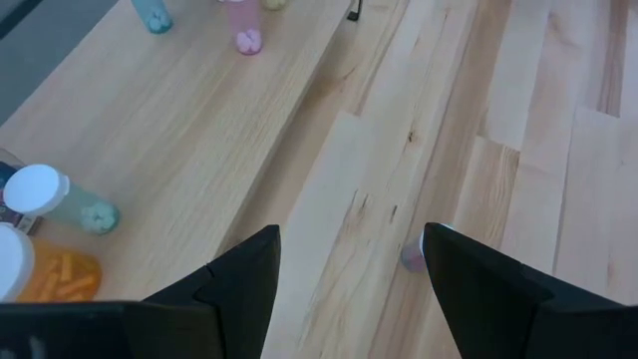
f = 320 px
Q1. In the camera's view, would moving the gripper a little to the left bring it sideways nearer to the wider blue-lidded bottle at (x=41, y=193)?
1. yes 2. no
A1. 1.

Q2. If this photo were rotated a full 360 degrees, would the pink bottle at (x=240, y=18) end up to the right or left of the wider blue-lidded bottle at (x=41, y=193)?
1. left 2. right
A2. 2.

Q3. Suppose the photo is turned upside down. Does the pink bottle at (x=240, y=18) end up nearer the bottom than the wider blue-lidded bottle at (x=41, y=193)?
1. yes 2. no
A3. 1.

